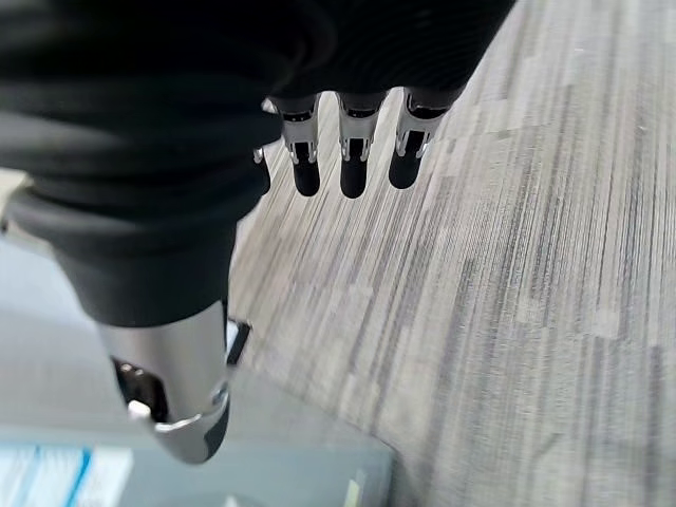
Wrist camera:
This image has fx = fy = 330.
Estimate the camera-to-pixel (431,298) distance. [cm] 71.2
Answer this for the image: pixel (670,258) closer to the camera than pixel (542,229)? yes
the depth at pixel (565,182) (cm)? 65.8
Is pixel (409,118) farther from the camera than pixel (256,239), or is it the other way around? pixel (256,239)
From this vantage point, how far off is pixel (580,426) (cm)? 49.6
